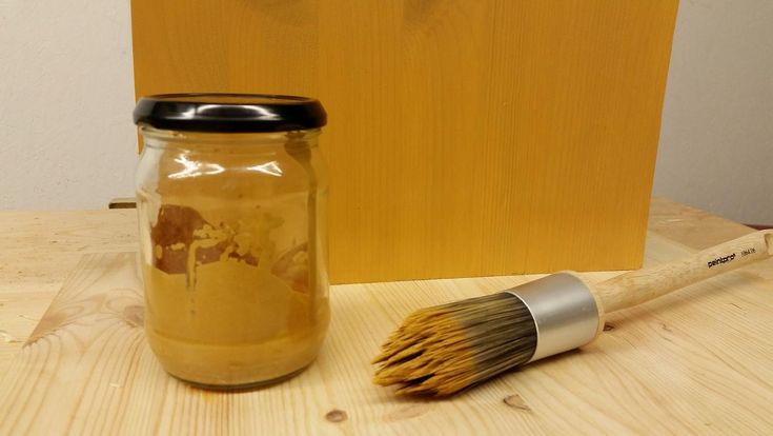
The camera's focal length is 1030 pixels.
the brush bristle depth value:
0.443 meters
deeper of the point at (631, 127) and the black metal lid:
the point at (631, 127)
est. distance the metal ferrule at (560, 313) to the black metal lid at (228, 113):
0.179 meters
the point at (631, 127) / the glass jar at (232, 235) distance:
0.277 meters
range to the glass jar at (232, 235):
0.430 meters
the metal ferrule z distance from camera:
0.476 meters
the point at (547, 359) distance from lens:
0.490 meters
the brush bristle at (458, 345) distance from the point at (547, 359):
0.066 meters
